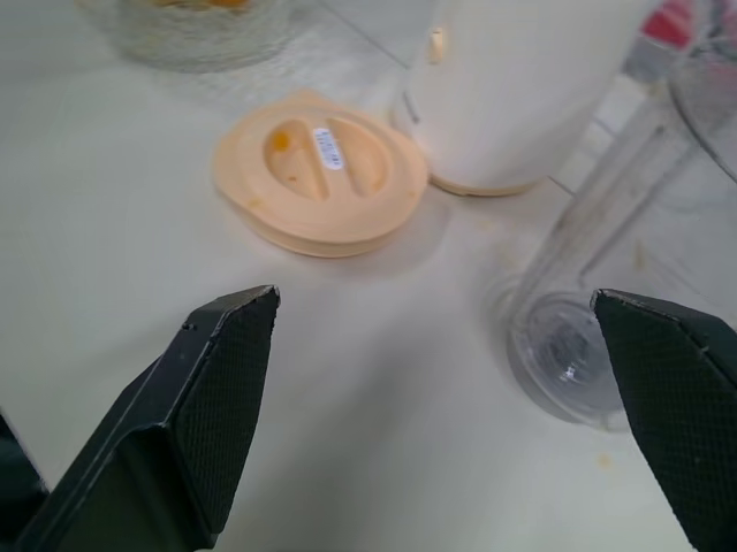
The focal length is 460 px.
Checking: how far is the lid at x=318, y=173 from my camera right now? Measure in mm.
275 mm

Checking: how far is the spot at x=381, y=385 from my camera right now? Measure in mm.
228 mm

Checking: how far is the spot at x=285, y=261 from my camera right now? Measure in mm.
258 mm

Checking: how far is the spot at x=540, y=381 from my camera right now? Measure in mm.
231 mm

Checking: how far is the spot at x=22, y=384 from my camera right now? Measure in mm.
191 mm

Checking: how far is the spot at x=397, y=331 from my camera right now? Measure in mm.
249 mm

